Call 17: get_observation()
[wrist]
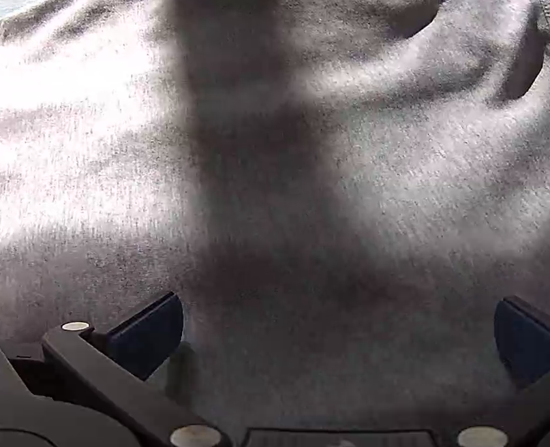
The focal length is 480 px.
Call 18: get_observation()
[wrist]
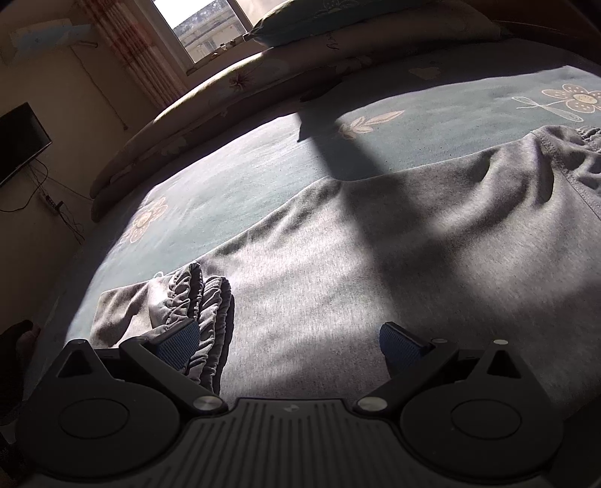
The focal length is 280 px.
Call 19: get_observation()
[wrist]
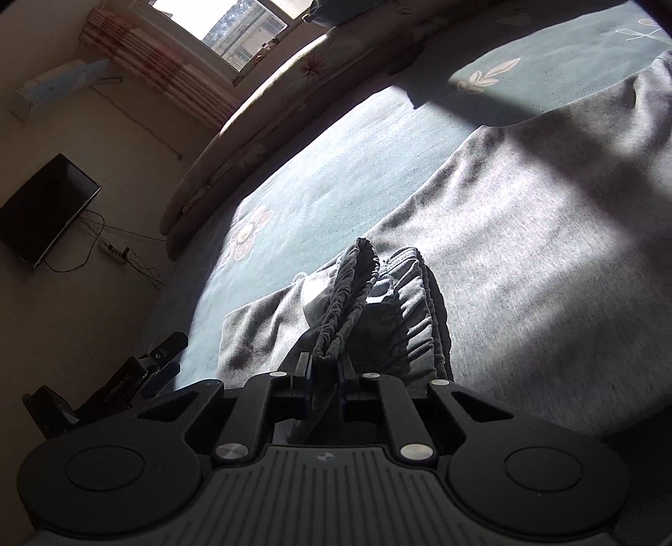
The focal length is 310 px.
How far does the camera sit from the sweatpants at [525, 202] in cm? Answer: 18.4
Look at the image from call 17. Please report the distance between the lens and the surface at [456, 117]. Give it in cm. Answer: 20.1
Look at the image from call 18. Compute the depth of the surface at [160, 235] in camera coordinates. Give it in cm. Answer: 47.0
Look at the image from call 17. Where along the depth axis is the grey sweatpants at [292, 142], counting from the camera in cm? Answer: 19.5
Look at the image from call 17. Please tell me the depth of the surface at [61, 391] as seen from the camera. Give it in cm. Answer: 8.4
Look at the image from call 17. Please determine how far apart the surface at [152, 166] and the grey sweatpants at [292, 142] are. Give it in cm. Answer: 5.7
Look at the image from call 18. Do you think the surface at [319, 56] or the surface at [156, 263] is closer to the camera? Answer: surface at [156, 263]
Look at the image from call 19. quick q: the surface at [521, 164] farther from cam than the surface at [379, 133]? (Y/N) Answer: N
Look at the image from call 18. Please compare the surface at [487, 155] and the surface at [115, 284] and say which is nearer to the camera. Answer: surface at [487, 155]
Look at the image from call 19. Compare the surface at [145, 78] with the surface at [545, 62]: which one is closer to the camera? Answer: surface at [545, 62]
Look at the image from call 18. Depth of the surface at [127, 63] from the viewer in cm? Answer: 178.6
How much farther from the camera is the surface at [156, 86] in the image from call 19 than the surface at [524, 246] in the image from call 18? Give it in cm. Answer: 180.0
